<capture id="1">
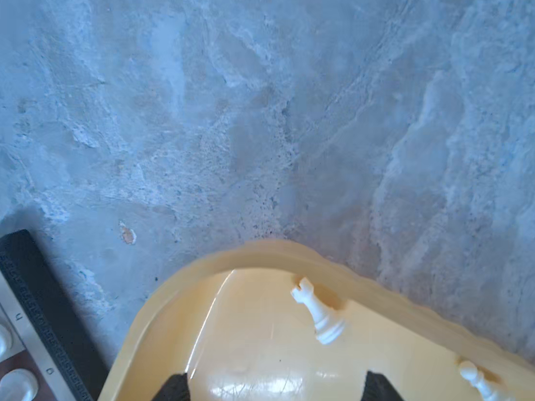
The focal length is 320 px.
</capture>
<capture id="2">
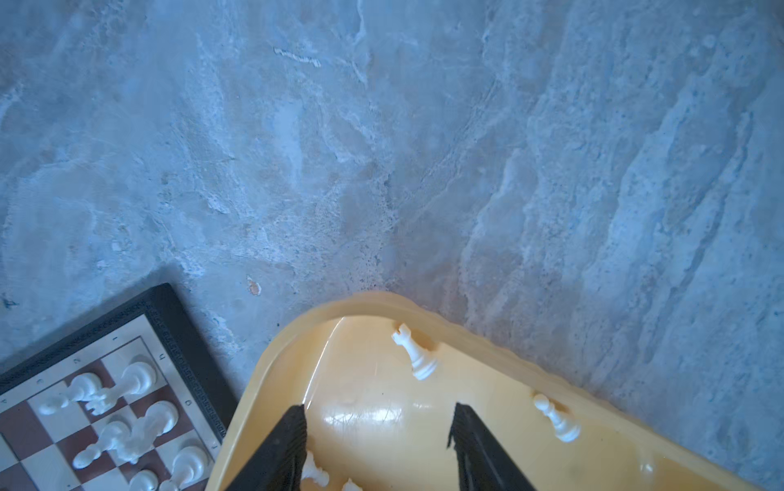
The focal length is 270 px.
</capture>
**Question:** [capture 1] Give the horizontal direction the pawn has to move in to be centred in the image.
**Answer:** left

